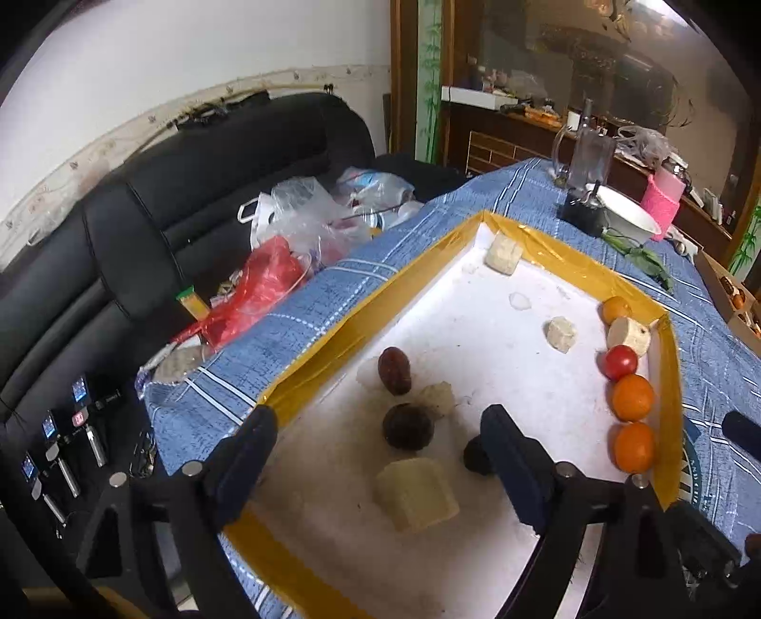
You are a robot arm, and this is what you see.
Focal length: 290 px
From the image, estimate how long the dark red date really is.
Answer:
Around 29mm long.
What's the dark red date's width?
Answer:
Around 19mm, I'd say.
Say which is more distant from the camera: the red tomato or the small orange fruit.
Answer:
the small orange fruit
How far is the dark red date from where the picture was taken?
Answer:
That's 166mm.
